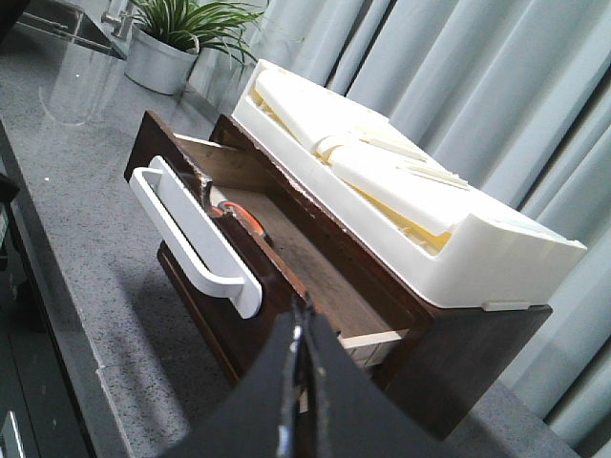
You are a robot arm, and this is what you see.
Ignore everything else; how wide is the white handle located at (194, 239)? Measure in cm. Probably around 4.0 cm.
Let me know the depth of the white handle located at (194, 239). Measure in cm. 38.0 cm from the camera.
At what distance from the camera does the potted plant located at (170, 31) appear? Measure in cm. Roughly 125.9 cm from the viewpoint.
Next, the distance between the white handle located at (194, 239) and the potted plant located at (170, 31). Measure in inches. It's about 41.7 in.
